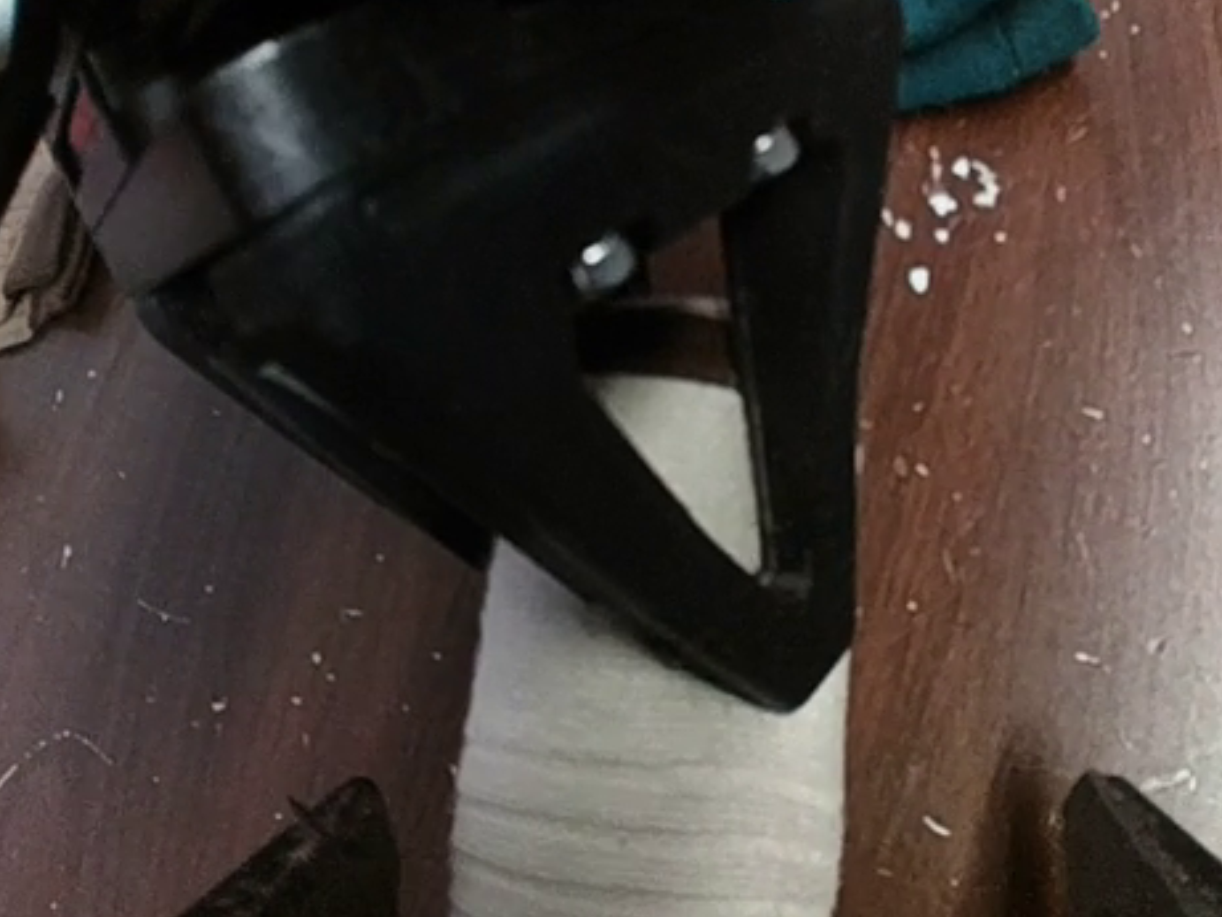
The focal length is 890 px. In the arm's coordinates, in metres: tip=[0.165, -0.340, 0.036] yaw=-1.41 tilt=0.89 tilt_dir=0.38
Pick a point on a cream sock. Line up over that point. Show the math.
Cream sock: pixel (648, 817)
Where the gripper would land: (730, 833)
Gap right in the image ≈ -0.005 m
Gap up in the image ≈ 0.003 m
Image right, in the arm's axes = (cos(yaw), sin(yaw)) = (cos(-1.41), sin(-1.41)) = (0.160, -0.987)
Image up, in the arm's axes = (-sin(yaw), cos(yaw)) = (0.987, 0.160)
Move = gap right × image right + gap up × image up = -0.005 × (0.160, -0.987) + 0.003 × (0.987, 0.160) = (0.002, 0.005) m
Target = tip + move = (0.165, -0.340) + (0.002, 0.005) = (0.167, -0.335) m
Length of the move = √(0.002² + 0.005²) = 0.005 m
Already lined up (within 0.02 m)? 0.005 < 0.02, so yes
